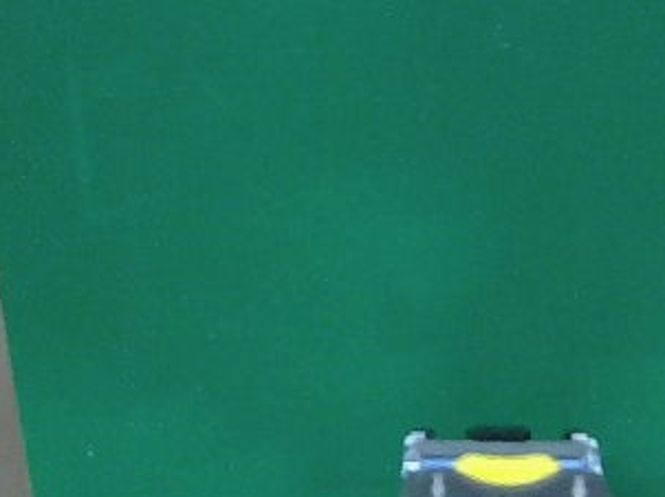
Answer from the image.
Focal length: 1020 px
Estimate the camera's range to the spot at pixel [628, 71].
17.4 centimetres.

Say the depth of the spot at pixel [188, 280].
18.3 centimetres.

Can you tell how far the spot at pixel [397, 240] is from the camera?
18.0 centimetres.

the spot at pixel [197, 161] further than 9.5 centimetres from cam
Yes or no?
Yes.

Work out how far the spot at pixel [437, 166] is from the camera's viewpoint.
17.8 centimetres.

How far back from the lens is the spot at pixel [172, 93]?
17.9 centimetres.

